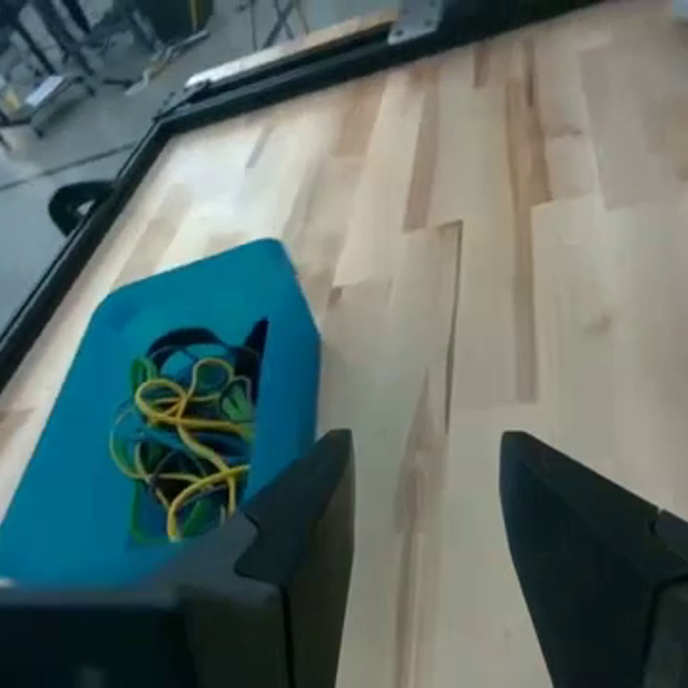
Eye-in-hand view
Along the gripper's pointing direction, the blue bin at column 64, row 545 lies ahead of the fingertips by 15 centimetres.
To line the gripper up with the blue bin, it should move 16 centimetres to the left and 13 centimetres down.
